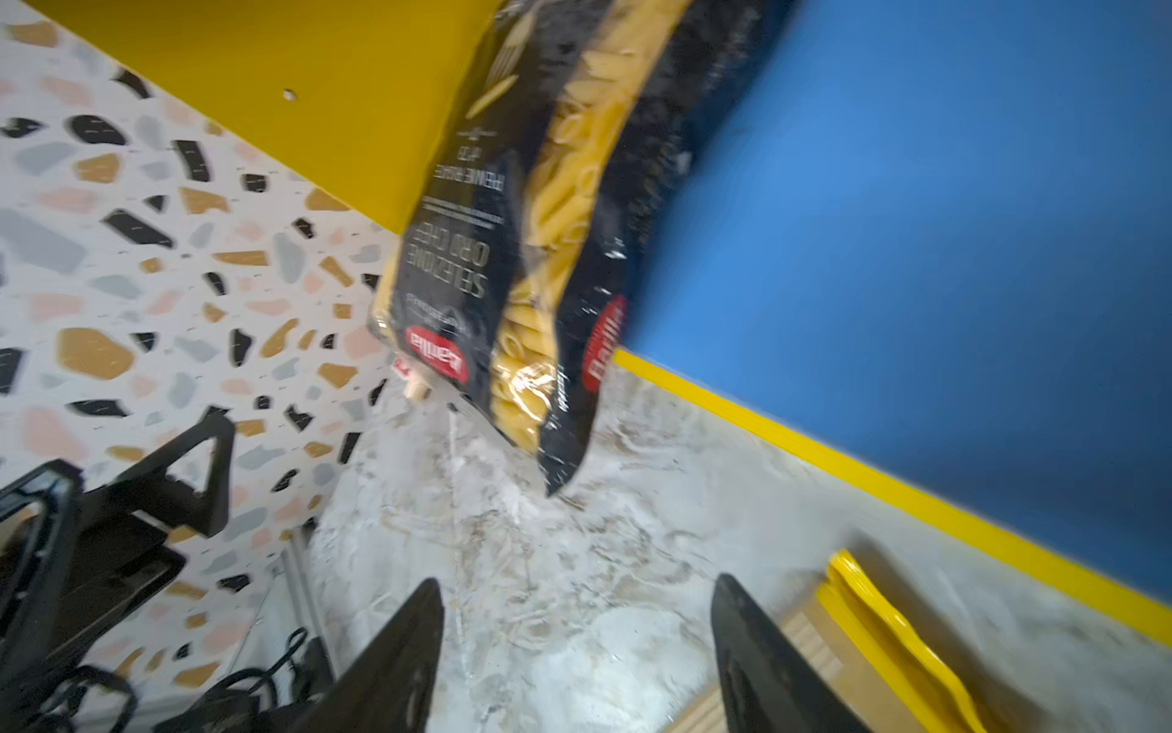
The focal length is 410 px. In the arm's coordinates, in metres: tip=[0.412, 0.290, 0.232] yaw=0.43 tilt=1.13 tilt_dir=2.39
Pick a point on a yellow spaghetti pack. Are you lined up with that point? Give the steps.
Yellow spaghetti pack: at (600, 90)
Spot straight below the gripper: (796, 605)
Gap right in the image ≈ 0.015 m, ignoring height (the point only appears left of the landing spot because of the viewpoint)
Gap up in the image ≈ 0.180 m
Image right, in the arm's axes = (cos(yaw), sin(yaw)) = (cos(0.43), sin(0.43)) = (0.909, 0.417)
Image up, in the arm's axes = (-sin(yaw), cos(yaw)) = (-0.417, 0.909)
Move = gap right · image right + gap up · image up = 0.015 · (0.909, 0.417) + 0.180 · (-0.417, 0.909) = (-0.061, 0.170) m
Target = tip + move = (0.412, 0.290) + (-0.061, 0.170) = (0.351, 0.460) m
Length of the move = √((-0.061)² + 0.170²) = 0.181 m
Lined up (within 0.02 m)? 0.181 ≥ 0.02, so no
